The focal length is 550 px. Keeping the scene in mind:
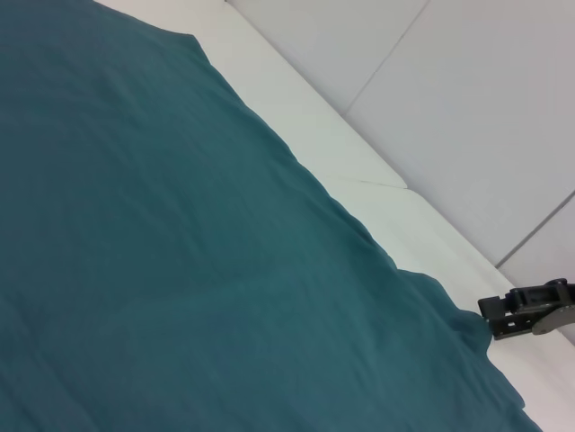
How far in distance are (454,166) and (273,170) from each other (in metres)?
0.391

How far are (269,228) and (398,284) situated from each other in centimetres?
14.1

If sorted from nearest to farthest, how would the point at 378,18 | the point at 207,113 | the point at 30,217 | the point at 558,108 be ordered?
the point at 30,217 < the point at 207,113 < the point at 558,108 < the point at 378,18

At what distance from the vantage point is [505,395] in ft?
1.574

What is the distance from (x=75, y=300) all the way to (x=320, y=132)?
1.905ft

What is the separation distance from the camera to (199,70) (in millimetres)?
684

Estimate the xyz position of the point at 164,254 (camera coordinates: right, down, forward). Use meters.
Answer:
(-0.077, 0.023, 0.361)

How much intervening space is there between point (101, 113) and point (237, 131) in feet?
0.597

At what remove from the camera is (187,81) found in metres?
0.633

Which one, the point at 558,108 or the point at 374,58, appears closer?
the point at 558,108

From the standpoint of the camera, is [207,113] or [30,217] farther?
[207,113]

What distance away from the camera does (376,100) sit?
0.942 meters

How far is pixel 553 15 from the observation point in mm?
755

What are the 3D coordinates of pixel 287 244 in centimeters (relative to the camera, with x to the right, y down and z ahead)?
(0.6, 2.2, 47.6)

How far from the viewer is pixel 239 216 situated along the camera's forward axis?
463 millimetres

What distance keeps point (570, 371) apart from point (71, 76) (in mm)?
640

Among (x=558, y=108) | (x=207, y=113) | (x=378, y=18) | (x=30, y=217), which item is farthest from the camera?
(x=378, y=18)

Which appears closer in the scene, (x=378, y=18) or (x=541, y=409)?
(x=541, y=409)

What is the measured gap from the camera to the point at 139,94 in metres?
0.530

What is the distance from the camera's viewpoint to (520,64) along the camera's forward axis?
78.6cm

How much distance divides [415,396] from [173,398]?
208 mm

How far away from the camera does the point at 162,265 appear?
0.351 metres

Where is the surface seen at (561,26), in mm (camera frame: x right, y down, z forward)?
(381, -262, 749)
